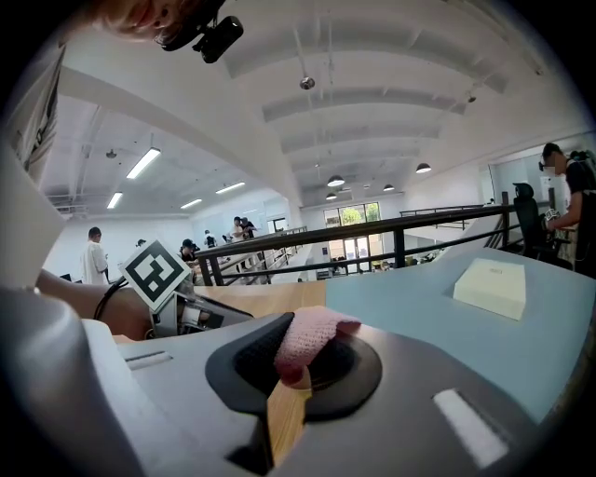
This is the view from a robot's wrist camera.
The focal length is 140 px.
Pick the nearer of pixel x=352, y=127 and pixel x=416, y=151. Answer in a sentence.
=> For pixel x=352, y=127 versus pixel x=416, y=151, closer to the camera is pixel x=352, y=127.
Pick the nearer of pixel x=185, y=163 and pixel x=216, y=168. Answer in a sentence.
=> For pixel x=185, y=163 versus pixel x=216, y=168, closer to the camera is pixel x=185, y=163.
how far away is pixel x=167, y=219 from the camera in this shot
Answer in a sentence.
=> Pixel x=167, y=219 is at a depth of 16.4 ft.
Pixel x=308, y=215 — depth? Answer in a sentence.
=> Looking through the camera, pixel x=308, y=215 is about 24.3 ft away.
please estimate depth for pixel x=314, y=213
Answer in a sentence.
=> The distance from the camera to pixel x=314, y=213 is 24.3 ft.
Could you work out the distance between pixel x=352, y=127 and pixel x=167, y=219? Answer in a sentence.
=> Measured in 3D, the distance from pixel x=352, y=127 to pixel x=167, y=219 is 26.9 ft.
